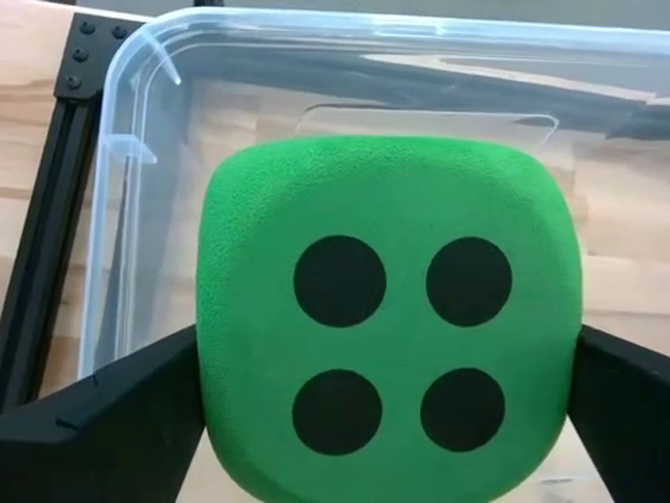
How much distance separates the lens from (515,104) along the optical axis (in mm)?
326

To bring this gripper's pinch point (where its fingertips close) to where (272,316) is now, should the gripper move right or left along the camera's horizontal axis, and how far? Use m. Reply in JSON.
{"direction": "left", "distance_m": 0.024}

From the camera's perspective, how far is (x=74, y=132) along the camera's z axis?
0.280 metres

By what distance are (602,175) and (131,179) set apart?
0.317 m

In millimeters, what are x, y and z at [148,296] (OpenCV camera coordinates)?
(-115, 28, 281)

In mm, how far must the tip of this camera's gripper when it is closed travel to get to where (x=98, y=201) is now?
100

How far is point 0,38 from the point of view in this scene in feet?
1.004

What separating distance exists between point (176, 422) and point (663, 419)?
83 millimetres

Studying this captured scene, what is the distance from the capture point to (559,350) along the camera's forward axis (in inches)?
3.37

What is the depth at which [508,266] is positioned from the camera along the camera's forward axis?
83 millimetres

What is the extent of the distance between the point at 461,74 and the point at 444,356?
28.9cm

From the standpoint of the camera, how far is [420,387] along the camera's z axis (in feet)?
0.279

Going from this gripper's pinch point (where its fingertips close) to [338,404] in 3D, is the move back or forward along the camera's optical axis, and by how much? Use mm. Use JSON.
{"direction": "back", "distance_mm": 25}

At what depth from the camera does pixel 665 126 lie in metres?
0.335

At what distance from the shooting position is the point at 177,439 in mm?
84

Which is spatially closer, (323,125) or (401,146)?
(401,146)

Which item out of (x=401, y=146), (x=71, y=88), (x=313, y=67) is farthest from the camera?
(x=313, y=67)

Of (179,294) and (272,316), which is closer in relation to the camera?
(272,316)

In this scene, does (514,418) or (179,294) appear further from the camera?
(179,294)

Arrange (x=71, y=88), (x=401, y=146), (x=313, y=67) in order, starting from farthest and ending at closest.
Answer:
(x=313, y=67)
(x=71, y=88)
(x=401, y=146)

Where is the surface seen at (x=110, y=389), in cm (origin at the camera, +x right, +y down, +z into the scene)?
(-3.4, 2.1, 6.9)

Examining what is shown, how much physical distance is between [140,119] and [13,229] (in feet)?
0.603

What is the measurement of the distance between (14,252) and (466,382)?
0.959 ft

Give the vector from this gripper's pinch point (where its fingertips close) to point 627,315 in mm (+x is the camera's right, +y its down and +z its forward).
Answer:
(188, 24, 194)

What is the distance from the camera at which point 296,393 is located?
0.084 metres

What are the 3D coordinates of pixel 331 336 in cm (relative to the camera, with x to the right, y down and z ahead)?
(-0.1, 1.6, 8.3)

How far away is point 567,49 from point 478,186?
138 millimetres
